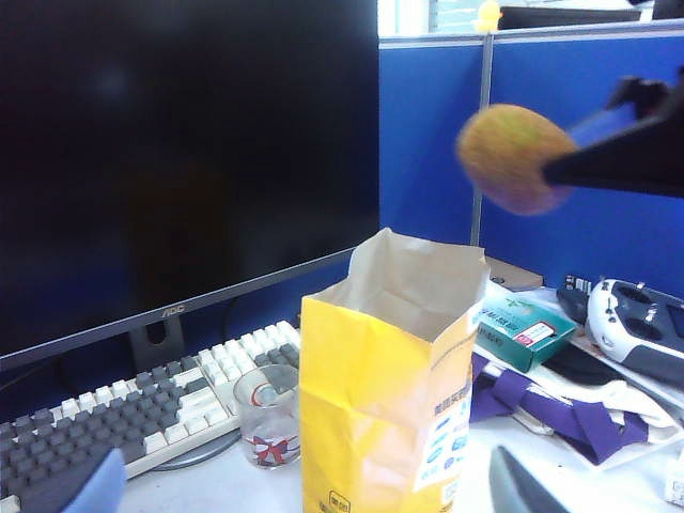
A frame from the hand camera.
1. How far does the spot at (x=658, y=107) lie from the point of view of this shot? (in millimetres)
300 millimetres.
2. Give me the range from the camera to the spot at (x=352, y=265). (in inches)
16.4 inches.
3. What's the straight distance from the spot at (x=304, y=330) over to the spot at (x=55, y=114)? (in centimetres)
29.9 centimetres.
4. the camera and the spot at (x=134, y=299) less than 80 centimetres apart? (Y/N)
Y.
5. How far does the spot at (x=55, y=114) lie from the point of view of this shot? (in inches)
16.8 inches.
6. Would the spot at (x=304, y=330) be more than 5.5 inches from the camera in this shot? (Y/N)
Y.
